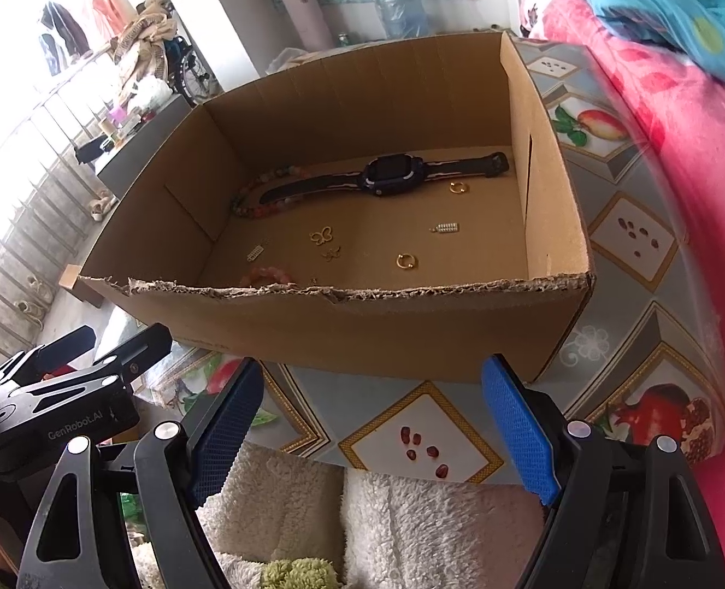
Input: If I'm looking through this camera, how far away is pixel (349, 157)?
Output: 0.316 m
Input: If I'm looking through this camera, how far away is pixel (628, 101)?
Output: 0.264 m
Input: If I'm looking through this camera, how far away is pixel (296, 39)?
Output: 1.631 m
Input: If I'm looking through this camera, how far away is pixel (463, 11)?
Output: 1.431 m
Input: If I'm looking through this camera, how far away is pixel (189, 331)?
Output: 0.204 m
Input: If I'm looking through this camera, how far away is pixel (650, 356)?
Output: 0.143 m
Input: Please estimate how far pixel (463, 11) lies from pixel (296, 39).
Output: 1.055 m
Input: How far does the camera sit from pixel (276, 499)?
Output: 0.213 m
